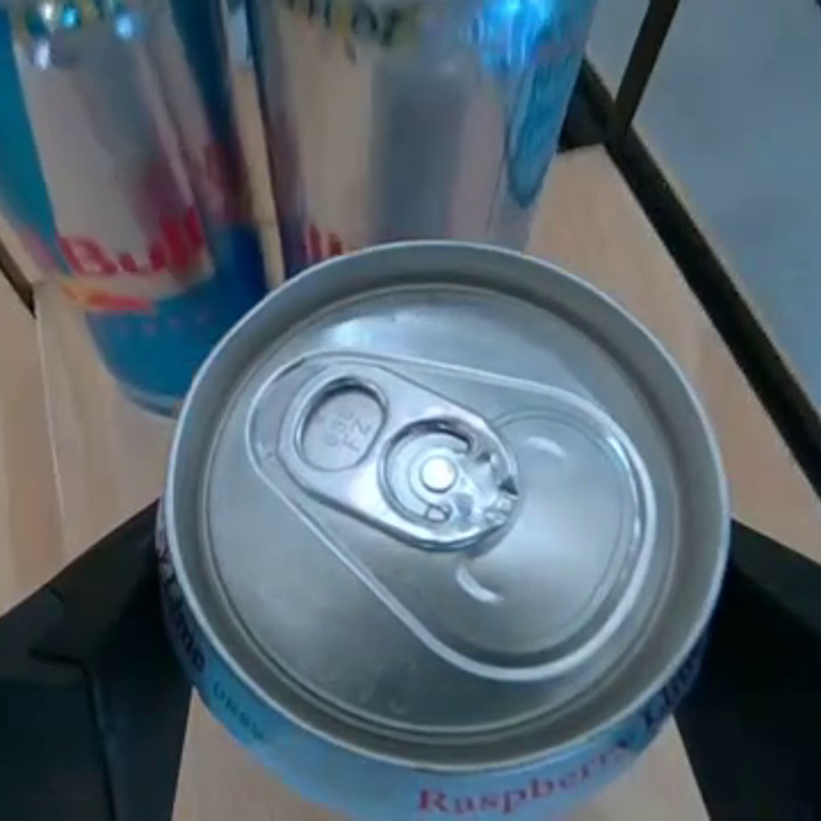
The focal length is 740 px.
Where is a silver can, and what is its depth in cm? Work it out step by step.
Position in the image: (445, 509)
Endpoints: (160, 530), (726, 530)
Size in the image = 726 - 160 = 566 px
Real size ≈ 5.7 cm
Depth = focal length × real size / size in the image = 740 × 5.7 / 566 = 7.5 cm
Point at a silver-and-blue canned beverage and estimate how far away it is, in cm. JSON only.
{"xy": [76, 90], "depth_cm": 10.8}
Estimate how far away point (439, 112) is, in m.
0.10
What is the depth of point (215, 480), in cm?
7.9
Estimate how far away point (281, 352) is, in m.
0.09
